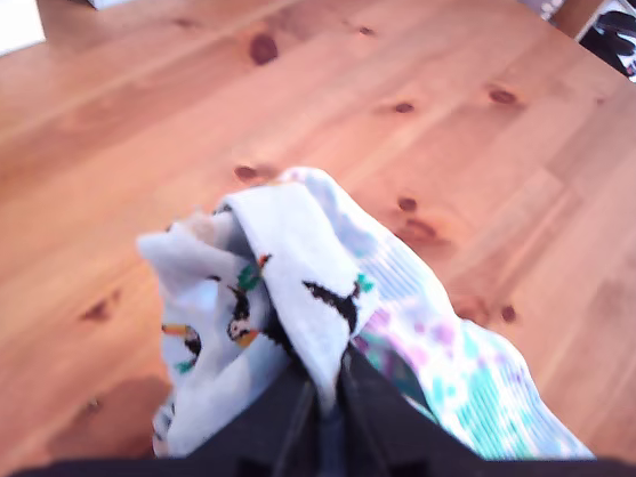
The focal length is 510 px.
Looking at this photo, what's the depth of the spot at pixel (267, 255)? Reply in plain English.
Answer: Looks like 12.3 cm.
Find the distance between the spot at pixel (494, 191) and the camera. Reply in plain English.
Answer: I'd say 43.6 cm.
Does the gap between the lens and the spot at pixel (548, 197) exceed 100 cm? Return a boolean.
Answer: false
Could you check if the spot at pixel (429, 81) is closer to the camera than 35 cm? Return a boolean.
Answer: false
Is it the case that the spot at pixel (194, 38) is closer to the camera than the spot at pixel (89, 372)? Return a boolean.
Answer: false
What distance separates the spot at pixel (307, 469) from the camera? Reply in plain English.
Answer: The spot at pixel (307, 469) sits about 10.4 cm away.
